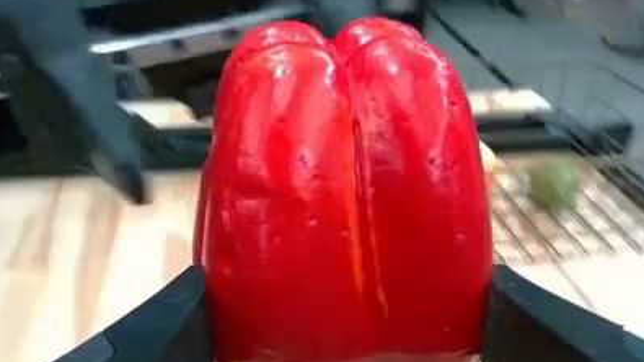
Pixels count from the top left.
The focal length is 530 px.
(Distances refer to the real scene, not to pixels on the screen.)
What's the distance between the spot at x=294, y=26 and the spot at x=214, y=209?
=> 1.5 in.
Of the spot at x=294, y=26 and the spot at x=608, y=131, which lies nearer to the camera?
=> The spot at x=294, y=26.
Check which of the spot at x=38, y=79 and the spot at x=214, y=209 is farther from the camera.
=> The spot at x=38, y=79.
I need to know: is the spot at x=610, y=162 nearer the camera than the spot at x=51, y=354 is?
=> No.
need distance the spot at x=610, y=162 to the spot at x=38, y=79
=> 24.1 in.
